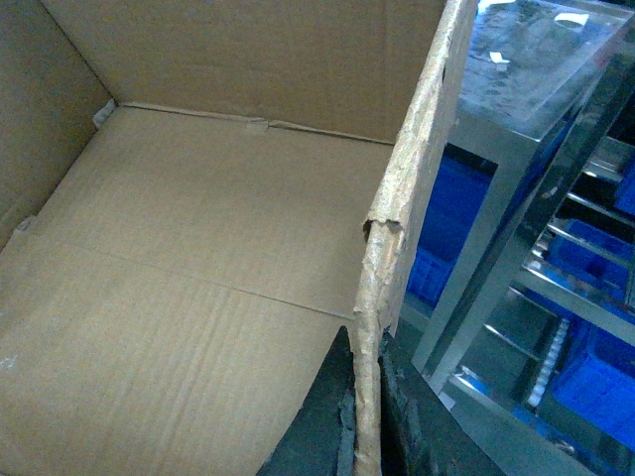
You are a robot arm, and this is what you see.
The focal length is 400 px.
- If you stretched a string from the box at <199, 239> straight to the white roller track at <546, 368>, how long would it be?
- About 964 mm.
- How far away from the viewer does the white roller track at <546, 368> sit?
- About 959 mm.
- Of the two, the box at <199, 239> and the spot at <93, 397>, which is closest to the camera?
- The spot at <93, 397>.
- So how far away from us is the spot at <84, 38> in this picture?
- About 313 mm.
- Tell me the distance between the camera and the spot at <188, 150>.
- About 347 mm.
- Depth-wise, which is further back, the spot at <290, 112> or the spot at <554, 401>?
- The spot at <554, 401>.
